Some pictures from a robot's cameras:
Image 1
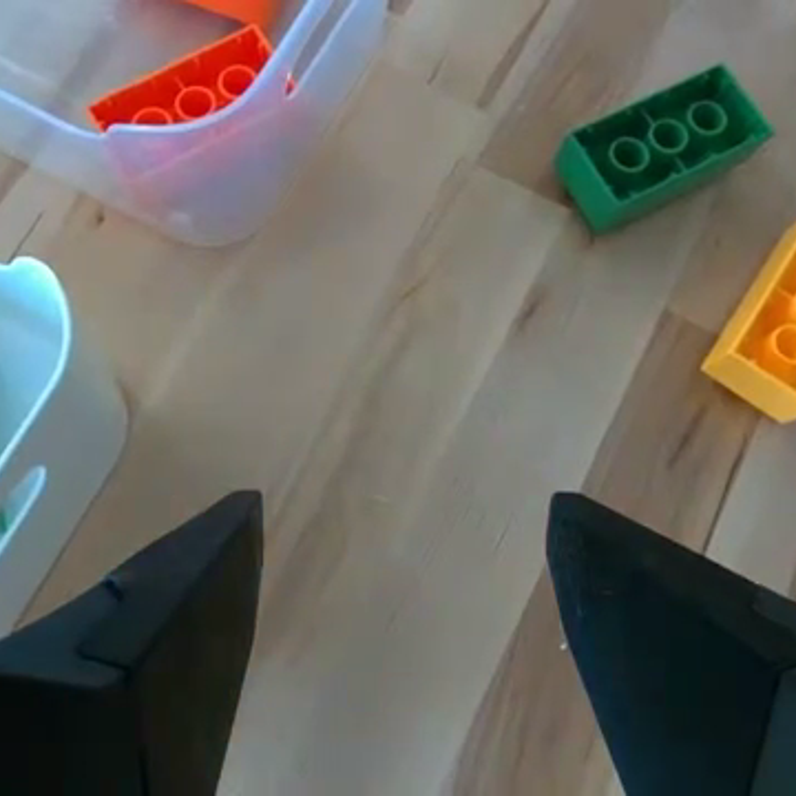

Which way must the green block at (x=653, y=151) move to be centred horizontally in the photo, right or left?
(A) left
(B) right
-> A
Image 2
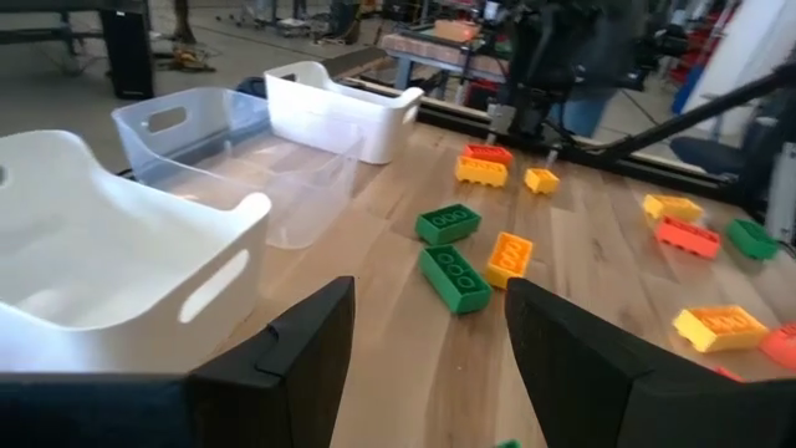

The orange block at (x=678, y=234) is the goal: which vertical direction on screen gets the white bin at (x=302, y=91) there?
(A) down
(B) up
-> A
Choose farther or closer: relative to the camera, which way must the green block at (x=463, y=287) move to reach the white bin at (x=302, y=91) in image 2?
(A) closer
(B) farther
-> B
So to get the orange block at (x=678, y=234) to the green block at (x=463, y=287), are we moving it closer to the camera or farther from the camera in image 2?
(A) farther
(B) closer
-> B
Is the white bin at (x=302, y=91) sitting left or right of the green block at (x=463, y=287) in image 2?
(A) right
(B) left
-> B
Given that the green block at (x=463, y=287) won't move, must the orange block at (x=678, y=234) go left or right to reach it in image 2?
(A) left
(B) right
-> A
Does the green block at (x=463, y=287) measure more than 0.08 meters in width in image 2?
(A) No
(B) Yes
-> A
